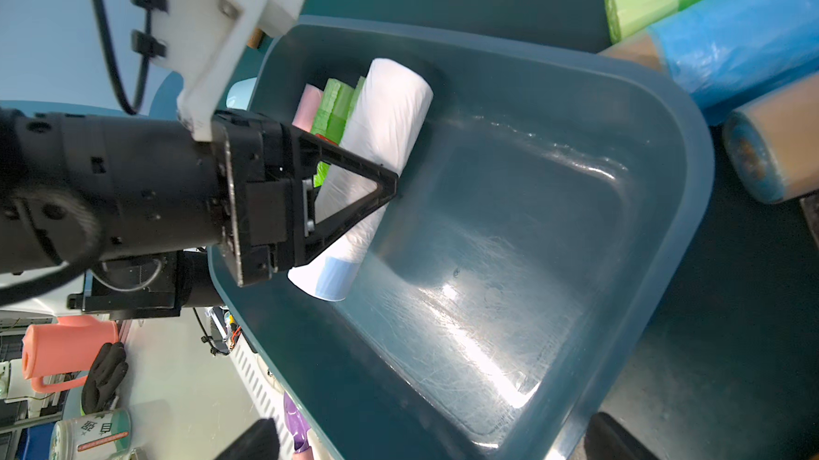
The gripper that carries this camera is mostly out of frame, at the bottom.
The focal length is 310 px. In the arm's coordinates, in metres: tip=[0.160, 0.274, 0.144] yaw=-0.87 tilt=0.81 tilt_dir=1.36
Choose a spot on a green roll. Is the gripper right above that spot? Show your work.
Green roll: at (627, 22)
Going straight down, the gripper lands at: (536, 375)
Error right in the image ≈ 0.063 m
Error up in the image ≈ 0.181 m
Image right, in the arm's axes = (cos(yaw), sin(yaw)) = (cos(-0.87), sin(-0.87)) = (0.645, -0.764)
Image up, in the arm's axes = (-sin(yaw), cos(yaw)) = (0.764, 0.645)
Move = error right × image right + error up × image up = 0.063 × (0.645, -0.764) + 0.181 × (0.764, 0.645) = (0.179, 0.069) m
Target = tip + move = (0.160, 0.274) + (0.179, 0.069) = (0.339, 0.343) m
Length of the move = √(0.179² + 0.069²) = 0.192 m
Lined up (within 0.02 m)? 0.192 ≥ 0.02, so no
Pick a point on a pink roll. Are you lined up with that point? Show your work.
Pink roll: at (311, 98)
Going straight down, the gripper lands at: (536, 375)
Error right in the image ≈ -0.189 m
Error up in the image ≈ 0.230 m
Image right, in the arm's axes = (cos(yaw), sin(yaw)) = (cos(-0.87), sin(-0.87)) = (0.645, -0.764)
Image up, in the arm's axes = (-sin(yaw), cos(yaw)) = (0.764, 0.645)
Move = error right × image right + error up × image up = -0.189 × (0.645, -0.764) + 0.230 × (0.764, 0.645) = (0.054, 0.293) m
Target = tip + move = (0.160, 0.274) + (0.054, 0.293) = (0.214, 0.567) m
Length of the move = √(0.054² + 0.293²) = 0.298 m
Lined up (within 0.02 m)? 0.298 ≥ 0.02, so no
